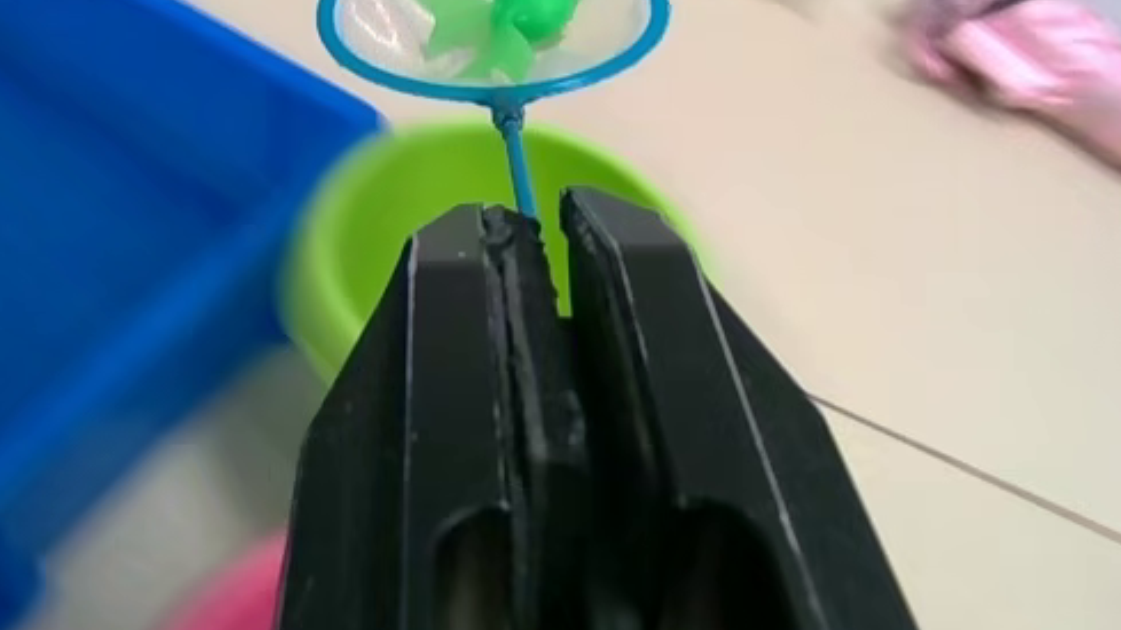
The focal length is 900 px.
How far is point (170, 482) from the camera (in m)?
0.269
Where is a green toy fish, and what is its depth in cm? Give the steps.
Position in the image: (528, 10)
Edge pixels: (431, 34), (572, 17)
Span in the image = sqrt((572 - 431)^2 + (34 - 17)^2) = 142 px
Actual span ≈ 3.0 cm
Depth = focal length * actual span / span in the image = 900 * 3.0 / 142 = 19.0 cm
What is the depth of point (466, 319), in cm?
6.7
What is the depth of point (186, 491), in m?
0.268
